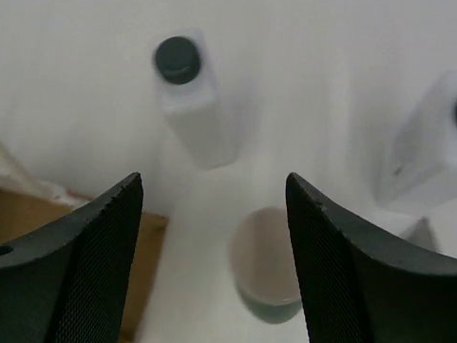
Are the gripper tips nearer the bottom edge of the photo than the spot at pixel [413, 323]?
No.
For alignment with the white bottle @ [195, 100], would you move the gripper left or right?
Easy: left.
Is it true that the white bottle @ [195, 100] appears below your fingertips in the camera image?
No.
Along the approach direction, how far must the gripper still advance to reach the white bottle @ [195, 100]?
The white bottle @ [195, 100]: 11.5 cm.
